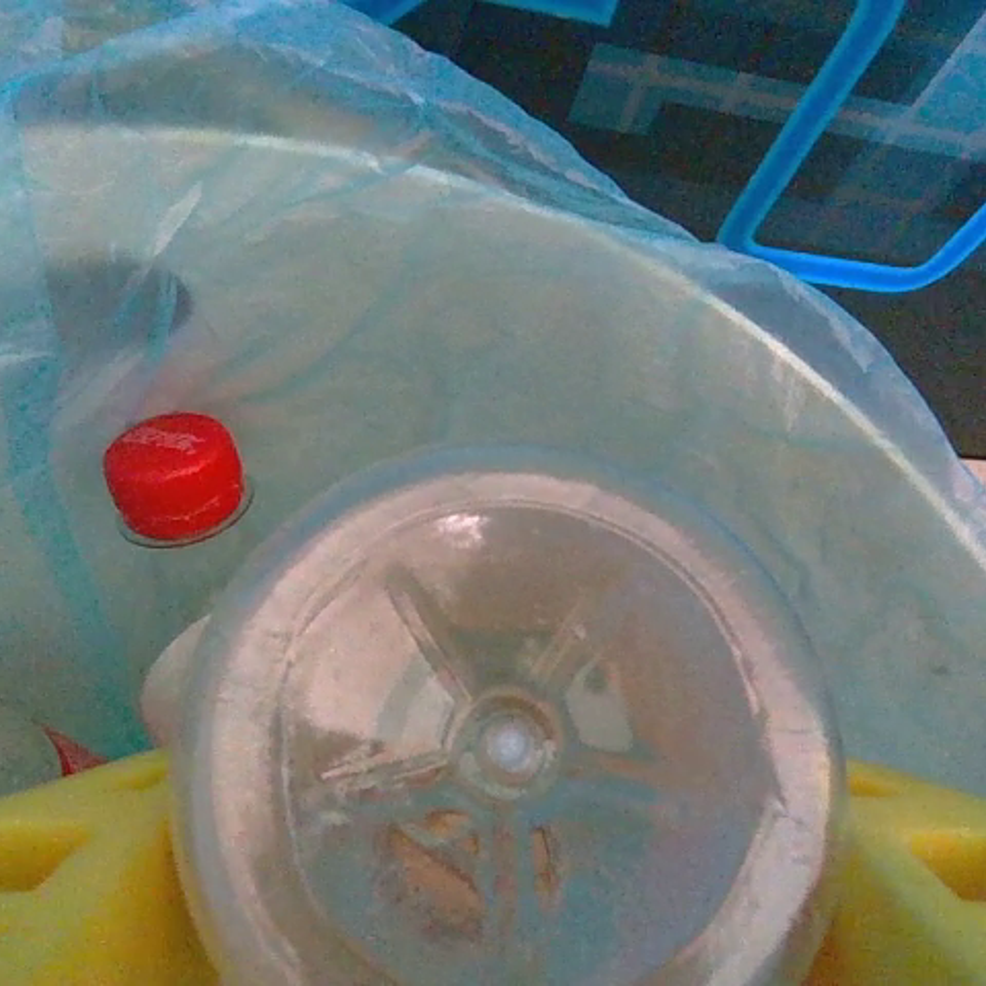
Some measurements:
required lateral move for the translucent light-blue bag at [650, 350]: right
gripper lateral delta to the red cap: left 2.6 in
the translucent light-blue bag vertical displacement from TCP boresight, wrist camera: up 1.1 in
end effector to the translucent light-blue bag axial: 3.2 in
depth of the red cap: 6.5 in
